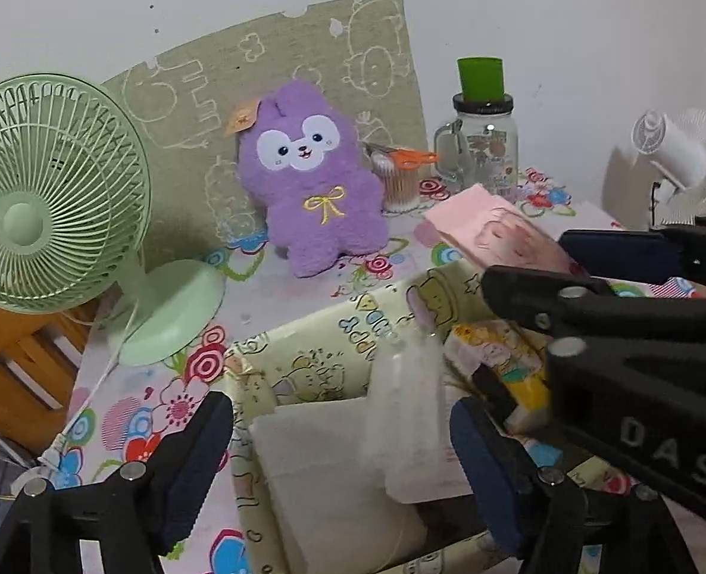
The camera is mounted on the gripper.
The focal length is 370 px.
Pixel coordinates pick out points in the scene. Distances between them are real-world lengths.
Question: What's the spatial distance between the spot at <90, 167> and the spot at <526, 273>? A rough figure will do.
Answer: Approximately 28 cm.

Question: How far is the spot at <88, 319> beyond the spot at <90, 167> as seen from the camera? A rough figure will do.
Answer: Approximately 25 cm.

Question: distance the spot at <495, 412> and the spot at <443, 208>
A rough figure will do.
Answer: Approximately 11 cm.

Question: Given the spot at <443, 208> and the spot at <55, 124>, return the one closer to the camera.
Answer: The spot at <443, 208>.

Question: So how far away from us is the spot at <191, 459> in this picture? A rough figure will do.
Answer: Approximately 8 cm.

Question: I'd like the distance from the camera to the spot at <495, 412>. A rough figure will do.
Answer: Approximately 18 cm.

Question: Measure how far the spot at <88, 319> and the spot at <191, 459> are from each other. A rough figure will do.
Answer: Approximately 53 cm.

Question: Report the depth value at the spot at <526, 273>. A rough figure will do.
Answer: Approximately 11 cm.

